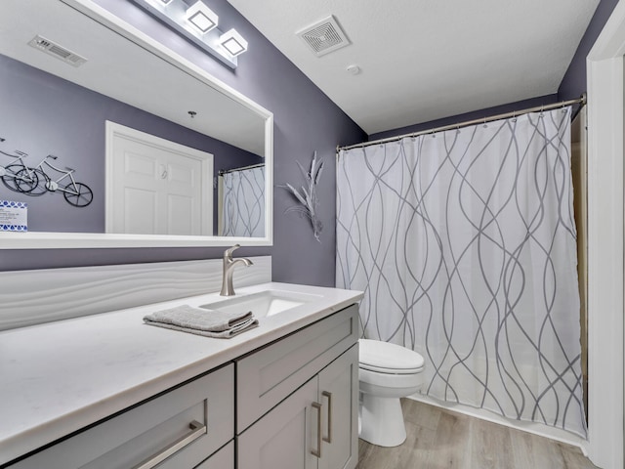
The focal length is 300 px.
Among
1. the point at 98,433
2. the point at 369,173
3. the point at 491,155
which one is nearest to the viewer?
the point at 98,433

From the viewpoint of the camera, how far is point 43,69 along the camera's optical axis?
0.86 metres

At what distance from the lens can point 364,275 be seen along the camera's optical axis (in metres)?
2.28

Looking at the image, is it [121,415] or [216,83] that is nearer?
[121,415]

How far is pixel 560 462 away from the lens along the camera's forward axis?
59.4 inches

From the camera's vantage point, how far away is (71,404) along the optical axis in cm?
44

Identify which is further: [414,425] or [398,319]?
[398,319]

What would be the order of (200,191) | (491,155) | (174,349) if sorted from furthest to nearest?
(491,155), (200,191), (174,349)

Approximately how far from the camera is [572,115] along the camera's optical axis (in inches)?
72.2

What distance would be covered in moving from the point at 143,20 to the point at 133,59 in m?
0.18

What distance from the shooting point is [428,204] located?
206cm

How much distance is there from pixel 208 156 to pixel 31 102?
60 cm

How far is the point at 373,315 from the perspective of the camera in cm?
224

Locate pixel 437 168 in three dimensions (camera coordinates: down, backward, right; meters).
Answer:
(-0.45, -2.03, 0.85)

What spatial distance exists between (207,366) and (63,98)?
0.90 meters

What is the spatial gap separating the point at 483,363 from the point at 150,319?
6.34 ft

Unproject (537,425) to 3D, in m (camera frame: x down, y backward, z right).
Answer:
(1.11, -1.74, 1.31)

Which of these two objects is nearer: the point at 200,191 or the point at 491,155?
the point at 200,191

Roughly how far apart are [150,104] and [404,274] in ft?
5.85

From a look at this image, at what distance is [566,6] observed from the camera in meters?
1.45

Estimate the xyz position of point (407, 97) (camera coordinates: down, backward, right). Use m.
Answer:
(-1.07, -2.34, 0.74)

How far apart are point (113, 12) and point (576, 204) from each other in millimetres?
2382

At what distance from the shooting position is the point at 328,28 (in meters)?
1.61
